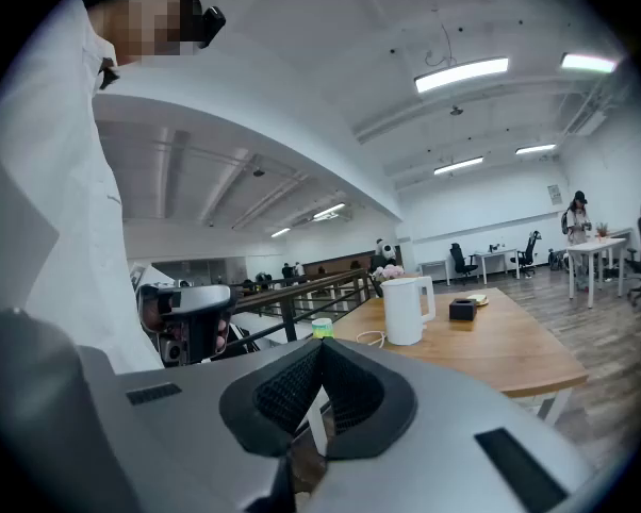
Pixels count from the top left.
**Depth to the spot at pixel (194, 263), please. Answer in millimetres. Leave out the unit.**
4982

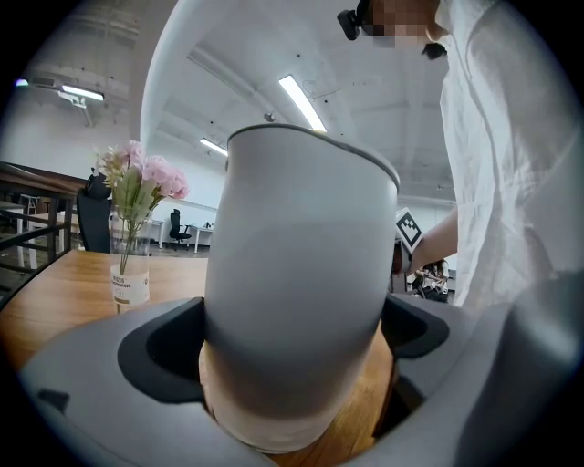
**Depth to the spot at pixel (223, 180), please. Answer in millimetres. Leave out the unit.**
4615

